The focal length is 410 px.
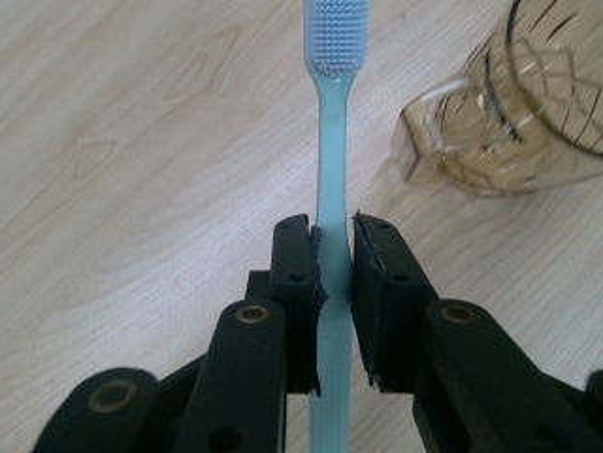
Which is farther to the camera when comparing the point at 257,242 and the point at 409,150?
the point at 257,242

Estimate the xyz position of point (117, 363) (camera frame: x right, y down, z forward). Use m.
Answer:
(-0.102, 0.076, 0.223)

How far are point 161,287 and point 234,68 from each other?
5.26 inches

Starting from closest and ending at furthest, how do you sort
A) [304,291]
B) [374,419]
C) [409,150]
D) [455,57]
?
[304,291] < [409,150] < [374,419] < [455,57]

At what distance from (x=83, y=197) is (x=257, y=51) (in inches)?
5.20

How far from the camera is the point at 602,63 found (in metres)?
0.186

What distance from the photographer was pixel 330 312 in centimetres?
10.2

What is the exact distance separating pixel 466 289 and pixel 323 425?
5.73 inches

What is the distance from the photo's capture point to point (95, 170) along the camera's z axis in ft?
0.768

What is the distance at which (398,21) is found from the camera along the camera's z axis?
24.1 cm

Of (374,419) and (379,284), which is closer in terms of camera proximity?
(379,284)

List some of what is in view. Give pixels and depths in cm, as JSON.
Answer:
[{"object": "pale blue toothbrush", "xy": [330, 142], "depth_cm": 9.6}]

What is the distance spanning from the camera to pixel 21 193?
233 mm

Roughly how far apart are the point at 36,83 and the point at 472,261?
0.900 ft

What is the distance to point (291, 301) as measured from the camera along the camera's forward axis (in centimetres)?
7.8

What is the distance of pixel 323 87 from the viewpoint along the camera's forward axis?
3.75 inches

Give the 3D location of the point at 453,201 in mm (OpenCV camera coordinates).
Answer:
(85, -14, 231)

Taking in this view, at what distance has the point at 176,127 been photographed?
23.6cm
